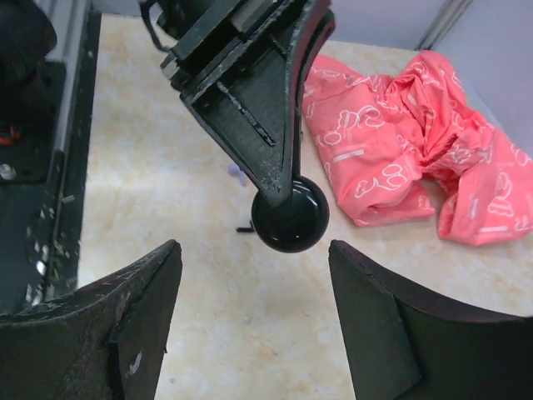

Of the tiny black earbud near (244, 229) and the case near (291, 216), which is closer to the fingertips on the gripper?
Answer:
case
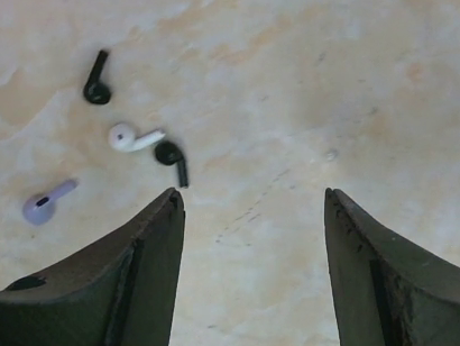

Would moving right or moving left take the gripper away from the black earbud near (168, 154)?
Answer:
right
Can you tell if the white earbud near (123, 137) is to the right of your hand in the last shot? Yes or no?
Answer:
No
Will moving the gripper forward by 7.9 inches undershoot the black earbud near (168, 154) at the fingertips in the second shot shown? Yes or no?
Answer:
No
